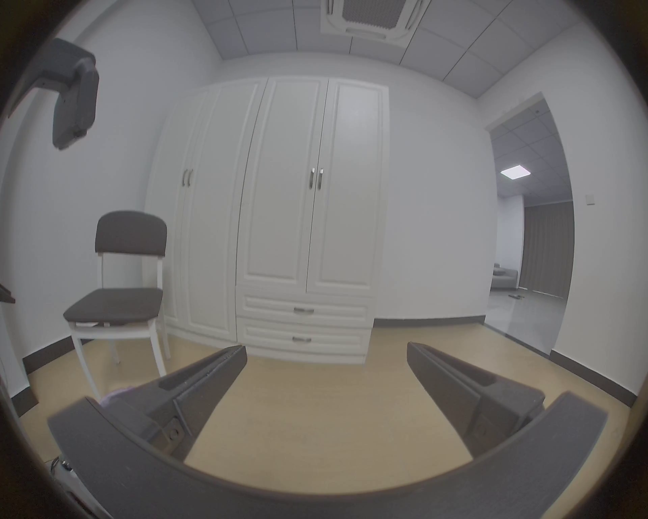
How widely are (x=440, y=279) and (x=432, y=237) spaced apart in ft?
1.37

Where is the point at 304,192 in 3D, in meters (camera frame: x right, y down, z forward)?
(-0.101, -0.354, 0.884)

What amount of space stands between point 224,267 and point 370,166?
0.99 m

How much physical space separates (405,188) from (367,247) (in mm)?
904

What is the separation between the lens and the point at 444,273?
4.916 ft

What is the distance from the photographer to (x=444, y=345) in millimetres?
1198

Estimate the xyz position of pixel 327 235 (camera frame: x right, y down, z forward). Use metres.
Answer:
(0.019, -0.128, 0.908)

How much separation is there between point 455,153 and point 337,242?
169.3cm

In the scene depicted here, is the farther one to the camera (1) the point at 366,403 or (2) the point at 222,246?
(2) the point at 222,246

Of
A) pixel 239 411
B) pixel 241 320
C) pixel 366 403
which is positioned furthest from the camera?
pixel 241 320

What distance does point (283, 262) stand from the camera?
0.91 m

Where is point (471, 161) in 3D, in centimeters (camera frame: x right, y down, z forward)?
(160.6, -106.9, 138.4)

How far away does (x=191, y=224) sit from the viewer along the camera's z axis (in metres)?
0.87

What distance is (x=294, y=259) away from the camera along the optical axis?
0.92 metres

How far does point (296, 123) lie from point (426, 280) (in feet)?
5.34

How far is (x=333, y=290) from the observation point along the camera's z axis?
0.93 m

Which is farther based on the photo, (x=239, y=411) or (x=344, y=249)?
(x=344, y=249)

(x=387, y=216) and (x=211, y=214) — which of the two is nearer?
(x=211, y=214)

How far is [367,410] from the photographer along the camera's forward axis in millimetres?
624

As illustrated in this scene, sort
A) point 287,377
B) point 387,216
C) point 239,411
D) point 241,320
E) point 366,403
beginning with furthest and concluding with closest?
point 387,216 → point 241,320 → point 287,377 → point 366,403 → point 239,411

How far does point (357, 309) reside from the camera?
0.94 metres

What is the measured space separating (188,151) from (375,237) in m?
1.28

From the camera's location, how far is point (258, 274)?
915 mm
